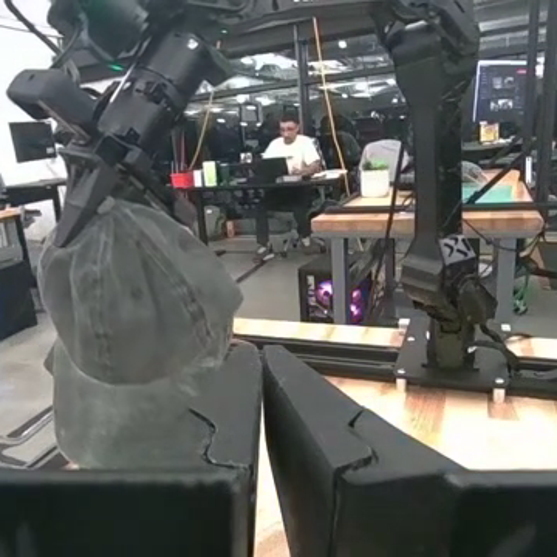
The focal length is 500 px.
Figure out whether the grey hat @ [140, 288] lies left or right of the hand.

left

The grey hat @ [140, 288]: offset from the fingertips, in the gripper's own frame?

left by 2.8 inches / down by 3.3 inches / forward by 10.8 inches

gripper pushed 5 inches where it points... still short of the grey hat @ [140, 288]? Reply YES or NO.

YES

